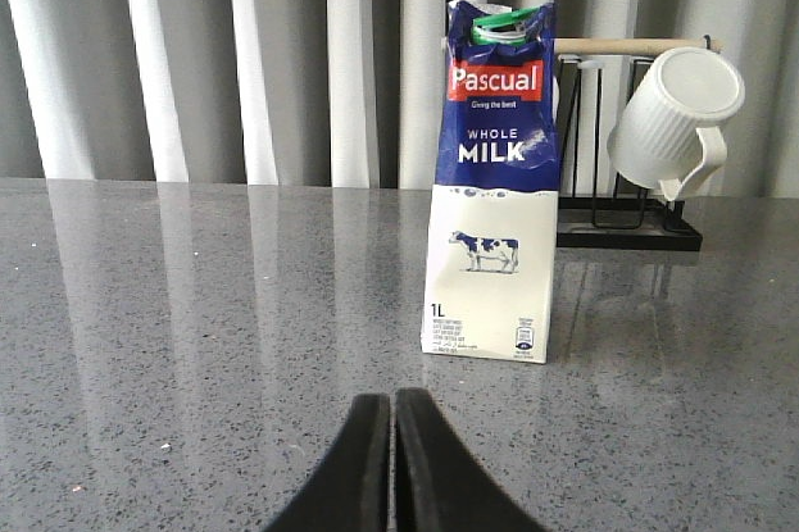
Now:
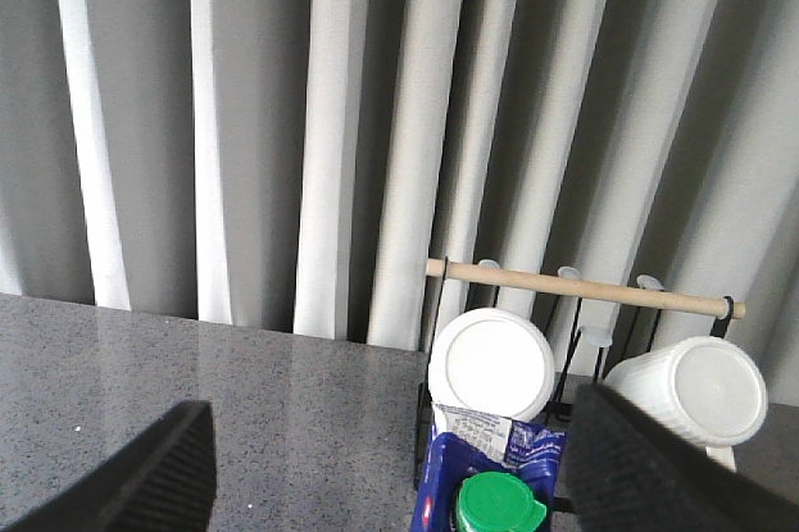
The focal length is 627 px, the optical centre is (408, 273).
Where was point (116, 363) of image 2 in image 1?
[182, 204]
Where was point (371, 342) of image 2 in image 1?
[402, 186]
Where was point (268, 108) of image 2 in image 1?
out of view
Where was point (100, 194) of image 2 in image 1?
[157, 68]
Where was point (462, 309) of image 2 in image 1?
hidden
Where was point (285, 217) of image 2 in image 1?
[315, 78]
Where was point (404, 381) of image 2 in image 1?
hidden
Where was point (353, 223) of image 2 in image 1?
[375, 70]
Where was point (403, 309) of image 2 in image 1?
[427, 147]
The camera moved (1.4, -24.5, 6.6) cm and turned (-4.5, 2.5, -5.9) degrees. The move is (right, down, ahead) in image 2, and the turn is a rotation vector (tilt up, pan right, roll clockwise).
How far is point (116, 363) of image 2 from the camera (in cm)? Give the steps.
In image 1: (182, 204)
Lens distortion: small
Without the rotation = (182, 204) rotated by (4.5, -2.5, 5.9) degrees = (159, 127)
Parallax in y = 127 - 363 = -236 px
Pixels from centre = 127 - 273 = -146 px
Depth = (focal length × move down - pixels from centre × move ahead) / parallax = (627 × (-24.5) - (-146) × 6.6) / (-236) = (-15361.5 - (-963.6)) / (-236) = -14397.9 / (-236) = 61.0 cm
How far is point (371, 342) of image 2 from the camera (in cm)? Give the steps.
In image 1: (402, 186)
Lens distortion: small
Without the rotation = (402, 186) rotated by (4.5, -2.5, 5.9) degrees = (386, 134)
Parallax in y = 134 - 342 = -208 px
Pixels from centre = 134 - 273 = -139 px
Depth = (focal length × move down - pixels from centre × move ahead) / parallax = (627 × (-24.5) - (-139) × 6.6) / (-208) = (-15361.5 - (-917.4)) / (-208) = -14444.1 / (-208) = 69.4 cm
